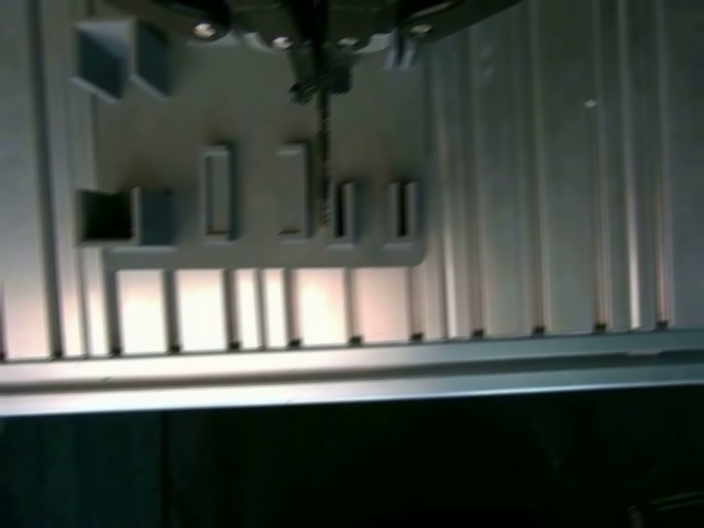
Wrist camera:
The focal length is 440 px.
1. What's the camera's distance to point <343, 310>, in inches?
11.1 inches
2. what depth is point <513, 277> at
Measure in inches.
10.9 inches
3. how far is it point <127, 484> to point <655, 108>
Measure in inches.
52.9 inches
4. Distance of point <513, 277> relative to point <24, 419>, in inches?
52.8 inches
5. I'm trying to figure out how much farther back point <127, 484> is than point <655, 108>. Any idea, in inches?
33.5 inches
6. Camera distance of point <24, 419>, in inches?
44.2 inches
